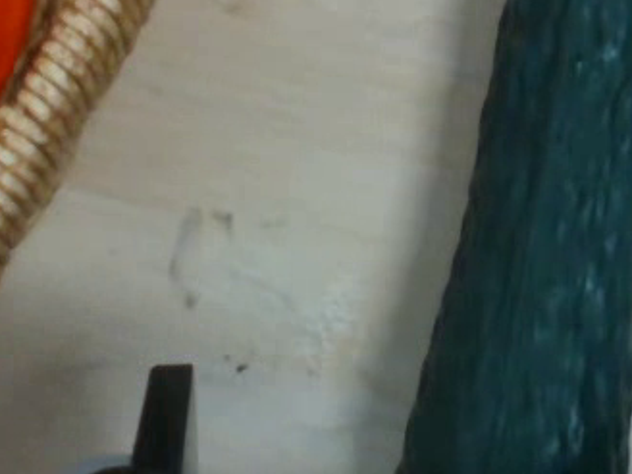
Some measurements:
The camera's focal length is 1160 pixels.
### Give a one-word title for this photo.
Cucumber

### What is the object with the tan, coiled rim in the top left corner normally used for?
holding or storing things

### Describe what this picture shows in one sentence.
A long, dark green cucumber lies on a pale, marked surface, with the woven rim of a basket at the top left and a dark gripper finger at the bottom left.

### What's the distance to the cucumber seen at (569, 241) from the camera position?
Around 0.201 m

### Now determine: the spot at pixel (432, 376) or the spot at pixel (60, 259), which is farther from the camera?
The spot at pixel (60, 259)

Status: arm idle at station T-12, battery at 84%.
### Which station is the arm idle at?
The arm is idle at station T-12.

